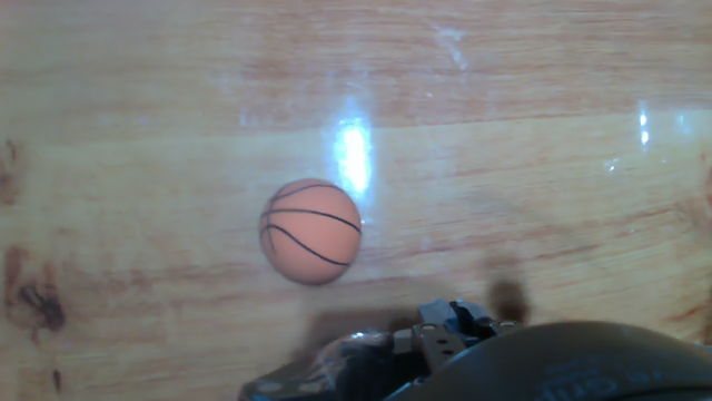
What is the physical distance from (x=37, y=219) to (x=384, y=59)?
0.809ft

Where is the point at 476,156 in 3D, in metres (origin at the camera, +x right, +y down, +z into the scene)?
(0.076, -0.032, 0.338)

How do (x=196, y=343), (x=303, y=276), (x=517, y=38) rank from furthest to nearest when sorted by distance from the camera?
(x=517, y=38), (x=196, y=343), (x=303, y=276)

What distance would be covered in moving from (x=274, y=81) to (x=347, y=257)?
131 mm

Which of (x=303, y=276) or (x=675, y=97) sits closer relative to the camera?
(x=303, y=276)

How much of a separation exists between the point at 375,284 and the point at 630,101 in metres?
0.214

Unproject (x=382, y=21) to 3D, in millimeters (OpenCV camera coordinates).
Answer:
(13, -123, 340)

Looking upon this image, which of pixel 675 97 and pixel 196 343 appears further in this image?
pixel 675 97

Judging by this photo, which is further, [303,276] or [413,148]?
[413,148]

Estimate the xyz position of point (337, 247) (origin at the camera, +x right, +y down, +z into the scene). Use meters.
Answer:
(-0.014, 0.025, 0.281)

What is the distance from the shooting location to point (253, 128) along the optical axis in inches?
13.05

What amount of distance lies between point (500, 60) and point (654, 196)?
139mm

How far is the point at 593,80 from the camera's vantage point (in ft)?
1.133

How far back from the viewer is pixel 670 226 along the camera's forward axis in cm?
34.2

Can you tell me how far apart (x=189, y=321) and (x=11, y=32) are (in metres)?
0.220

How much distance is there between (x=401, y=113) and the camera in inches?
13.28

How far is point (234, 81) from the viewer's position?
1.091 feet

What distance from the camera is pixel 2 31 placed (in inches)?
12.82

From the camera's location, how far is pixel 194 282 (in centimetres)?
32.4

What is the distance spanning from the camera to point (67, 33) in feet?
1.076

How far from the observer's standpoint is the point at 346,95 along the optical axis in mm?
336

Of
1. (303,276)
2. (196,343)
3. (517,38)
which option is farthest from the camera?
(517,38)

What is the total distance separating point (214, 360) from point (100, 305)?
0.261 ft
